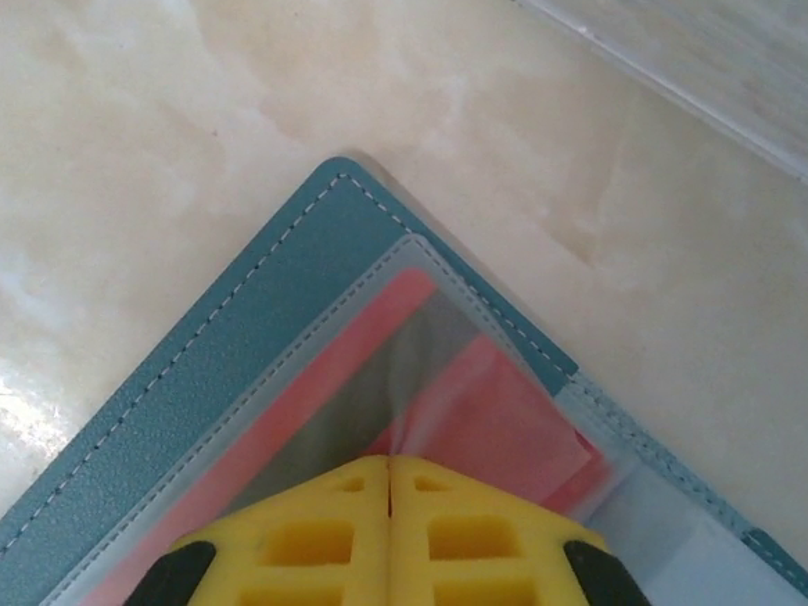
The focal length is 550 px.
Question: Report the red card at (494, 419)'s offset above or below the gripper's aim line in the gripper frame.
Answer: Moving 6 millimetres up aligns it.

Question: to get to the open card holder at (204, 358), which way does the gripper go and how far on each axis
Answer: 32 millimetres left, 18 millimetres up and 11 millimetres forward to get there.

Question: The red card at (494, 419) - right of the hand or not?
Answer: Yes

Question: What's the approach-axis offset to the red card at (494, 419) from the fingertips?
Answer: Close to 9 millimetres.

